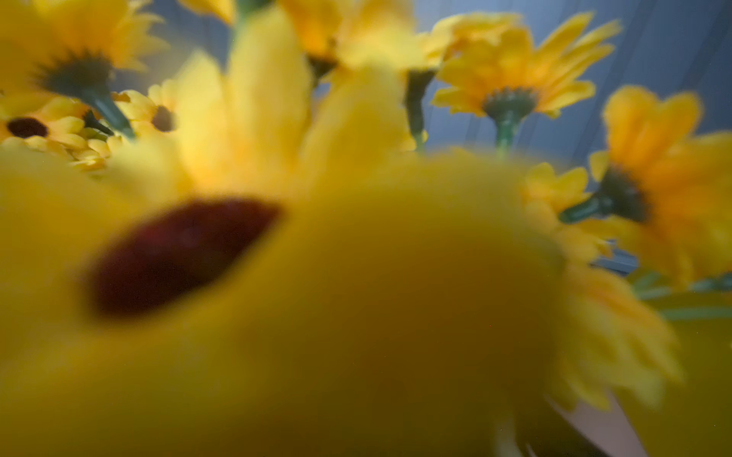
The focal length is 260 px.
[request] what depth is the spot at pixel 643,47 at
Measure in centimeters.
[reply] Roughly 26.1 centimeters.
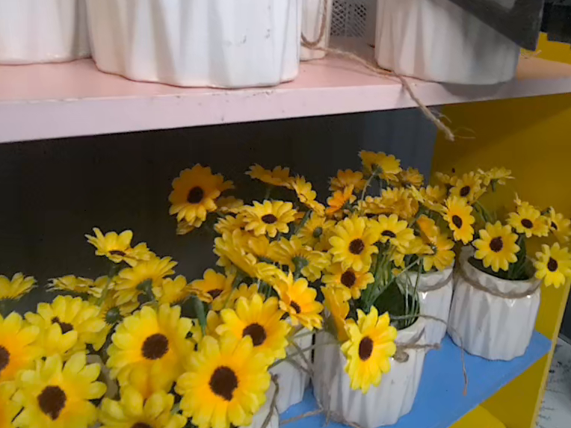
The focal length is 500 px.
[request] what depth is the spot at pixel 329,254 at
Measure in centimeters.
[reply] Roughly 33.2 centimeters.
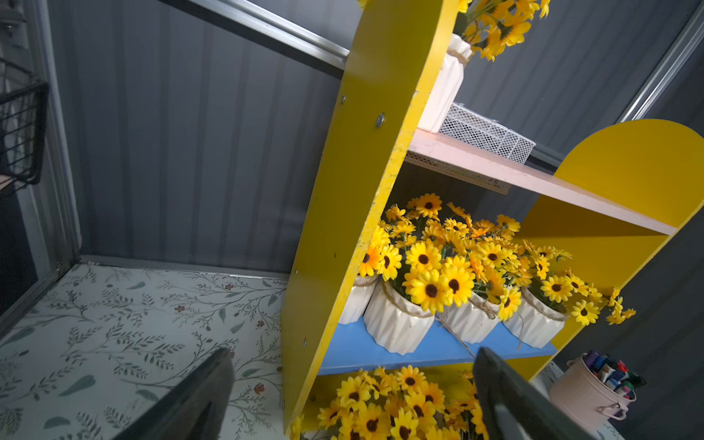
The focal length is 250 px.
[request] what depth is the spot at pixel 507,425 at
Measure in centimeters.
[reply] Roughly 7.9 centimeters.
